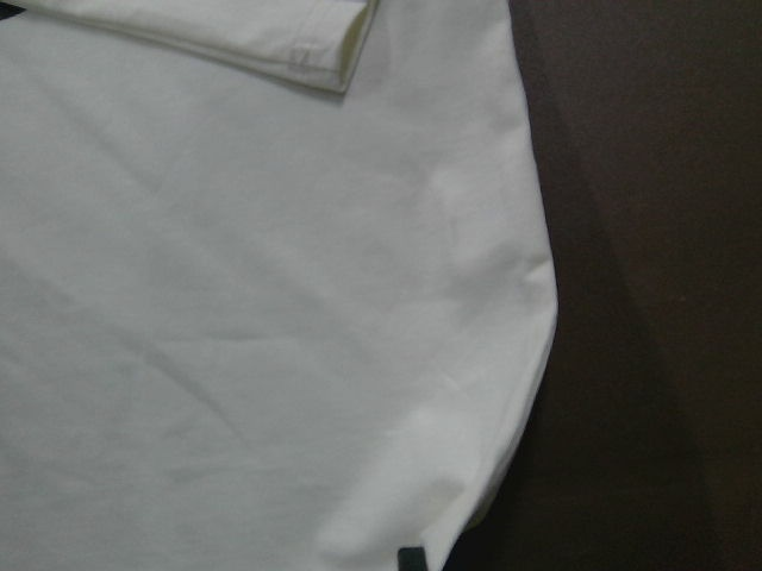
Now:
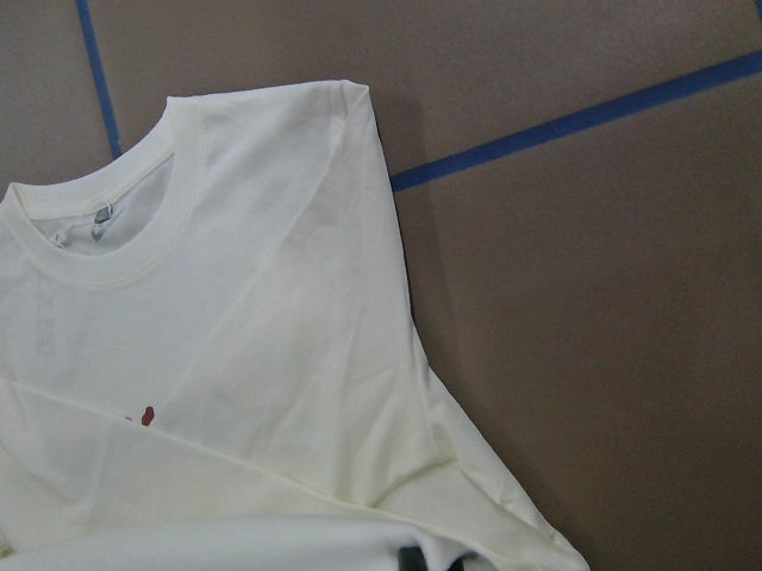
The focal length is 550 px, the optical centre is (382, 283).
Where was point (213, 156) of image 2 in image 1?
out of view
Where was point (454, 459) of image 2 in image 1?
out of view
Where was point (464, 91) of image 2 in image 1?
out of view
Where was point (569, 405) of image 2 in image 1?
out of view
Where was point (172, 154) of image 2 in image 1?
out of view
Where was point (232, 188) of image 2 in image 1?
out of view
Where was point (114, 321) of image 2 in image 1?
out of view
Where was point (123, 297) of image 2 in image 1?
out of view
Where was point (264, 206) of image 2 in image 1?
out of view
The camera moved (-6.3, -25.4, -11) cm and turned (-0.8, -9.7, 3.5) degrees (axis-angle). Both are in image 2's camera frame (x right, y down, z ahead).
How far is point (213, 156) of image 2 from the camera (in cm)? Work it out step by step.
Match in image 1: out of view, so can't triangulate
Depth by eye ≈ 36.5 cm
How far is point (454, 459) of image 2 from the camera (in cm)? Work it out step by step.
Match in image 1: out of view, so can't triangulate
Depth by eye ≈ 31.6 cm
